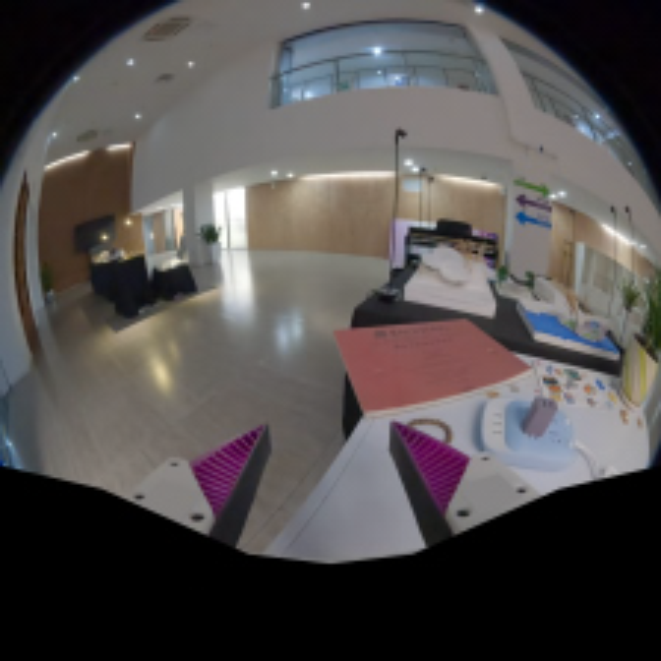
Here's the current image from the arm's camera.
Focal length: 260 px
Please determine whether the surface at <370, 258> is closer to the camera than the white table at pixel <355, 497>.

no

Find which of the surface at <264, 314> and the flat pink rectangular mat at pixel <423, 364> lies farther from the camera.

That's the surface at <264, 314>.

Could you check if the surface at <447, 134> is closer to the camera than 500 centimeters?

yes

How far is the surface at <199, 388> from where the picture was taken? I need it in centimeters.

The camera is 163.1 centimeters from the surface at <199, 388>.

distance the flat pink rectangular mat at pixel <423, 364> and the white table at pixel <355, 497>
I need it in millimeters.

Looks like 298 millimeters.

